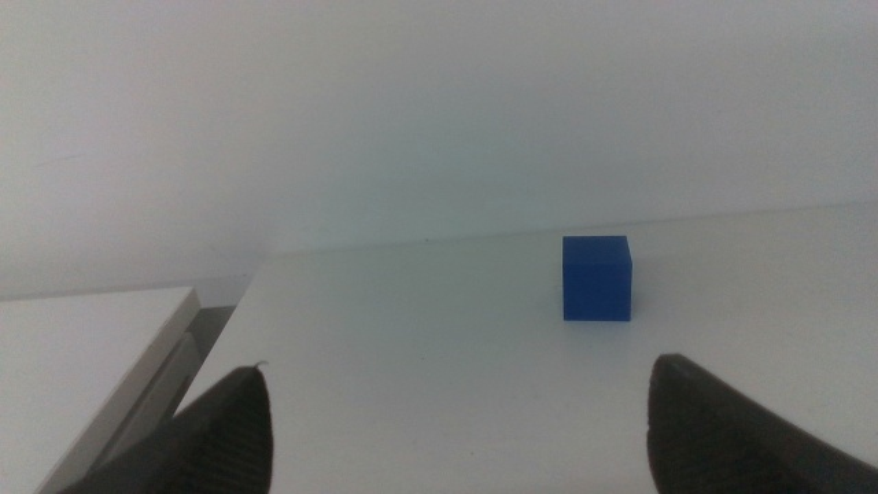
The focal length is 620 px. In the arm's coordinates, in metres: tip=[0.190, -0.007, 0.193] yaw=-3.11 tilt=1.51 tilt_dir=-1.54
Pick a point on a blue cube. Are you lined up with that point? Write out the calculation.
Blue cube: at (597, 277)
Where the gripper would land if lowered straight down: below the image
Offset right in the image ≈ 0.105 m
Offset up in the image ≈ 0.319 m
Image right, in the arm's axes = (cos(yaw), sin(yaw)) = (cos(-3.11), sin(-3.11)) = (-1.000, -0.032)
Image up, in the arm's axes = (-sin(yaw), cos(yaw)) = (0.032, -1.000)
Move = offset right × image right + offset up × image up = 0.105 × (-1.000, -0.032) + 0.319 × (0.032, -1.000) = (-0.095, -0.322) m
Goal = tip + move = (0.190, -0.007) + (-0.095, -0.322) = (0.095, -0.329) m
Distance to move = √((-0.095)² + (-0.322)²) = 0.336 m
Lined up (within 0.02 m)? 0.336 ≥ 0.02, so no
